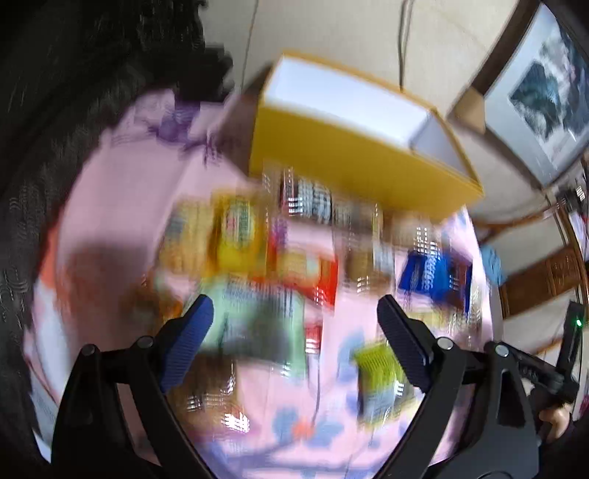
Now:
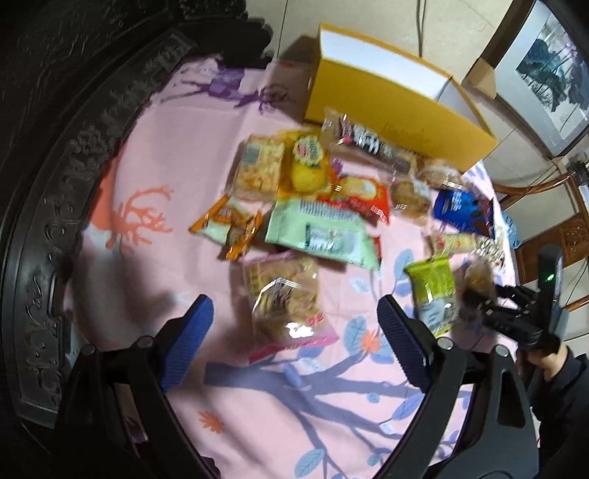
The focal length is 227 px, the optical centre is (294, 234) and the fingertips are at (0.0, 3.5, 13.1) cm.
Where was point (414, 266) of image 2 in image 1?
[364, 349]
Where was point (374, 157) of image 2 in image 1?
[326, 221]
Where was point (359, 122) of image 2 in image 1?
[308, 178]
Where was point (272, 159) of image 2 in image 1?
[199, 232]
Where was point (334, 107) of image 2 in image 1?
[279, 160]
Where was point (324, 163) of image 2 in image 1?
[259, 235]
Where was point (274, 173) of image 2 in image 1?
[200, 249]
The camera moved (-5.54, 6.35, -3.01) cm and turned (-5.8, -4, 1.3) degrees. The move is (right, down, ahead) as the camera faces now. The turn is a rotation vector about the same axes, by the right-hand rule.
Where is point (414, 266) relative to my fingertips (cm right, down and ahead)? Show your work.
Same point in image 1: (364, 349)
Lens distortion: too large to triangulate
Depth ≈ 24.9 cm
Right of the camera ≈ 14.8 cm
Down from the camera ≈ 4.0 cm
Offset = (right, down, depth) - fingertips = (14.8, 4.0, 24.9) - (0.0, 3.5, 13.1) = (14.8, 0.5, 11.8) cm
If I closed now, would that point be between the fingertips? no
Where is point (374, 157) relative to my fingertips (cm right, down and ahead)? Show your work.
Same point in image 1: (326, 221)
Lens distortion: too large to triangulate
Depth ≈ 27.4 cm
Right of the camera ≈ 10.7 cm
Down from the camera ≈ -10.2 cm
Offset = (right, down, depth) - fingertips = (10.7, -10.2, 27.4) - (0.0, 3.5, 13.1) = (10.7, -13.7, 14.3) cm
If I closed now, would that point be between the fingertips? no
